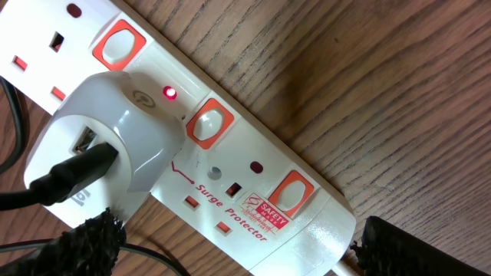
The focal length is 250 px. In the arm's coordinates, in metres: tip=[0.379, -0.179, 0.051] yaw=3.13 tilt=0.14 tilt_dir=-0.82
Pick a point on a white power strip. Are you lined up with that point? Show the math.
White power strip: at (238, 185)
Spot straight below the gripper: (249, 187)
Error right in the picture ~ -0.005 m
Error up in the picture ~ 0.001 m
Picture right, in the arm's axes = (cos(yaw), sin(yaw)) = (cos(3.13), sin(3.13)) = (-1.000, 0.012)
Picture up, in the arm's axes = (-sin(yaw), cos(yaw)) = (-0.012, -1.000)
Move = error right * picture right + error up * picture up = -0.005 * (-1.000, 0.012) + 0.001 * (-0.012, -1.000) = (0.005, -0.001) m
Goal = tip + move = (0.379, -0.179) + (0.005, -0.001) = (0.384, -0.180) m
Length of the move = sqrt(0.005**2 + (-0.001)**2) = 0.005 m
Lined up (within 0.02 m)? 0.005 < 0.02, so yes
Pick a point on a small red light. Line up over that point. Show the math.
Small red light: at (169, 91)
Spot straight below the gripper: (249, 187)
Error right in the picture ~ -0.038 m
Error up in the picture ~ 0.047 m
Picture right, in the arm's axes = (cos(yaw), sin(yaw)) = (cos(3.13), sin(3.13)) = (-1.000, 0.012)
Picture up, in the arm's axes = (-sin(yaw), cos(yaw)) = (-0.012, -1.000)
Move = error right * picture right + error up * picture up = -0.038 * (-1.000, 0.012) + 0.047 * (-0.012, -1.000) = (0.037, -0.047) m
Goal = tip + move = (0.379, -0.179) + (0.037, -0.047) = (0.416, -0.226) m
Length of the move = sqrt(0.037**2 + (-0.047)**2) = 0.060 m
Lined up already (within 0.02 m)? 0.060 >= 0.02, so no
